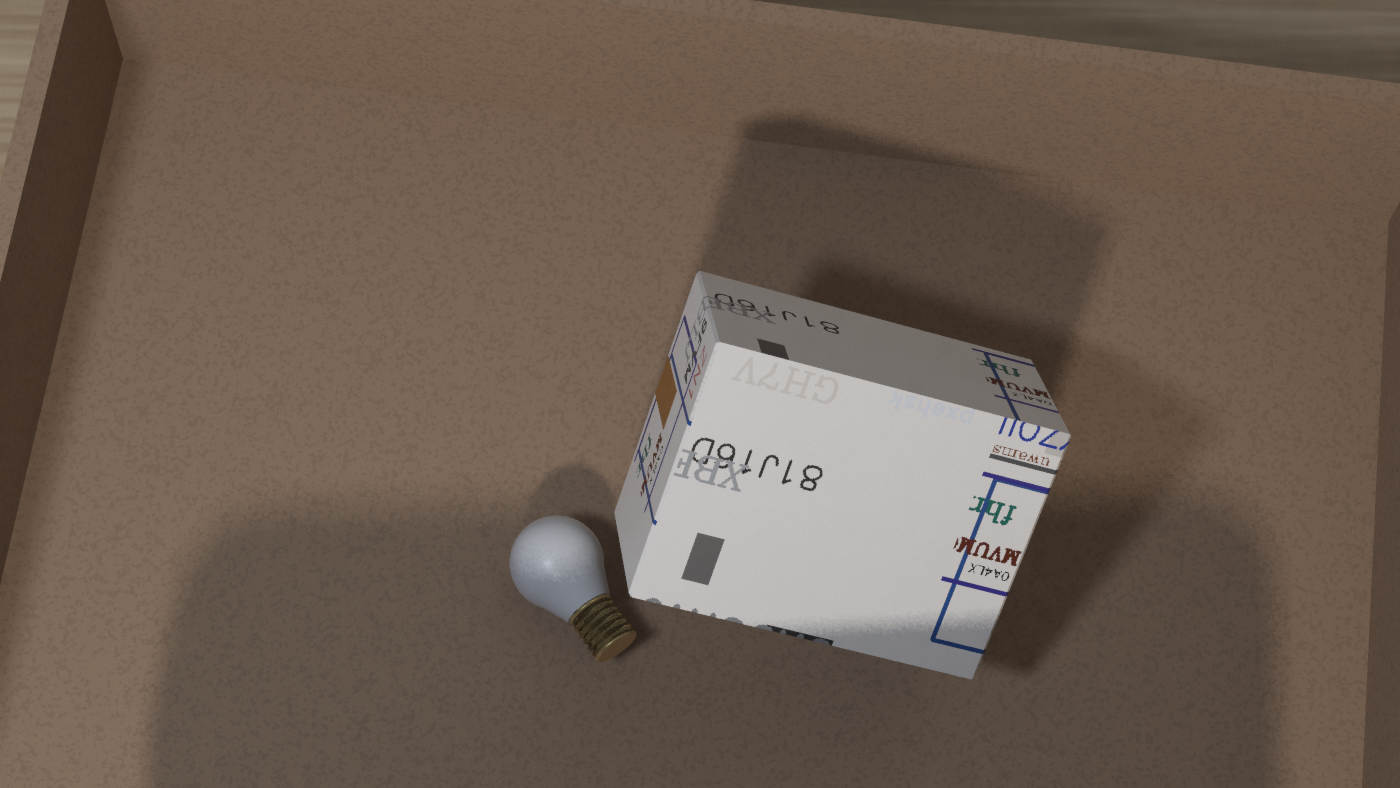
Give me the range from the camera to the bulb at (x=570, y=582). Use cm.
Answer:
Approximately 82.7 centimetres.
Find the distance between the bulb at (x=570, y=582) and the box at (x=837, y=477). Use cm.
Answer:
Approximately 9.2 centimetres.
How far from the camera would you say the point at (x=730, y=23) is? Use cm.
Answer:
Approximately 84.4 centimetres.
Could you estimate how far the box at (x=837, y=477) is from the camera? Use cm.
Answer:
Approximately 77.9 centimetres.
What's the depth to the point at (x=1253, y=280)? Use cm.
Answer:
Approximately 89.4 centimetres.
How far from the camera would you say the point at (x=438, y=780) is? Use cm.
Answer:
Approximately 82.8 centimetres.
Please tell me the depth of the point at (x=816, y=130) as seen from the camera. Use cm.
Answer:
Approximately 89.6 centimetres.
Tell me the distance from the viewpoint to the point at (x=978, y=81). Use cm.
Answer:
Approximately 85.6 centimetres.
